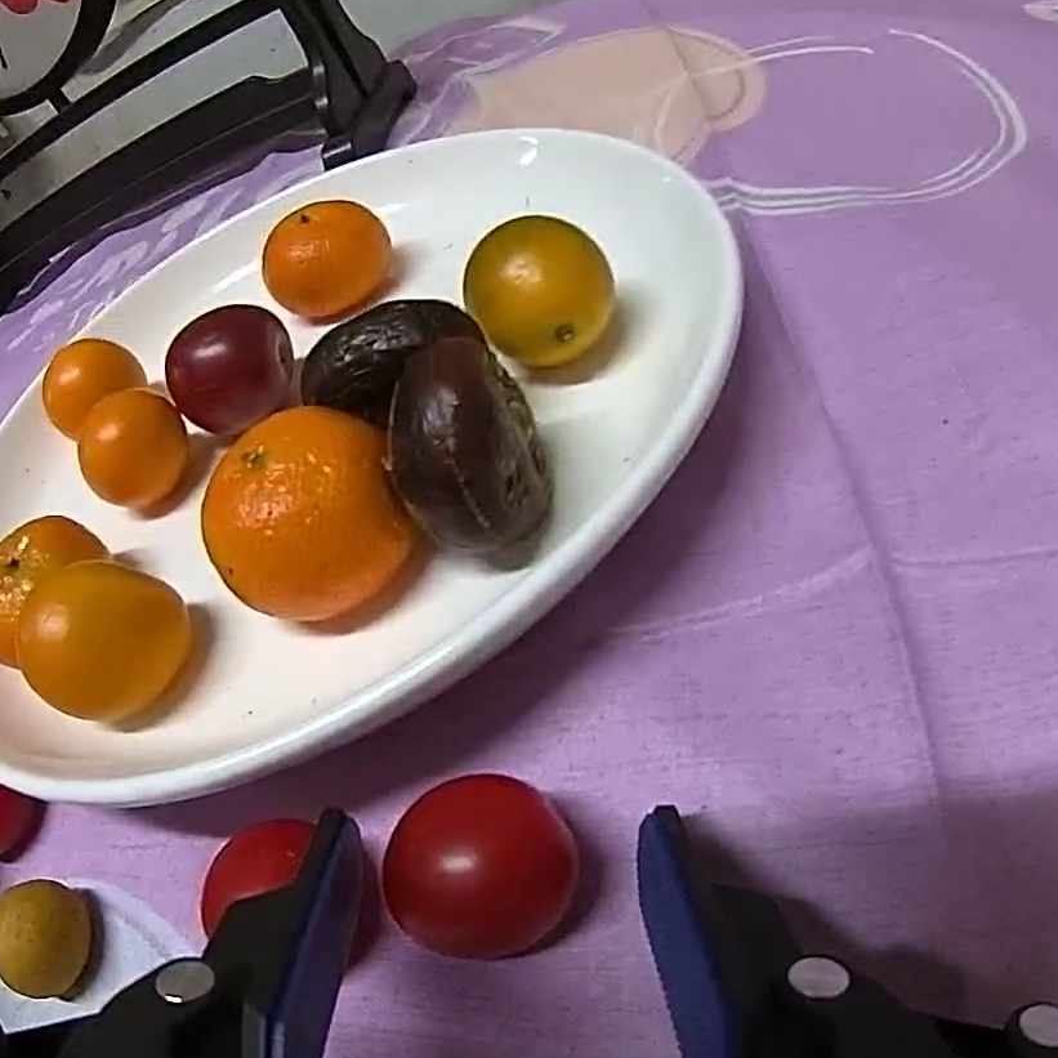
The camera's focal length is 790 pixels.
Does the red tomato near [483, 860] have a width below 2 centimeters?
Options: Yes | No
Answer: No
Going by the photo, to move the dark wrinkly fruit near [468, 464] to where the white plate near [282, 691] is, would you go right or left?
Options: right | left
Answer: left
In this wrist-camera shot, is the white plate near [282, 691] to the right or the left of the red tomato near [483, 860]?
Options: right | left
Answer: left
Is the red tomato near [483, 860] positioned nearer to the camera than the white plate near [282, 691], or farther away from it? Answer with closer or farther.
Options: closer | farther
Answer: closer
To get to the dark wrinkly fruit near [468, 464], does the red tomato near [483, 860] need to travel up or down in the frame?
Options: down | up
Answer: up
Determine whether the red tomato near [483, 860] is down or up from the white plate near [282, 691] in the image.
Options: down | up
Answer: down
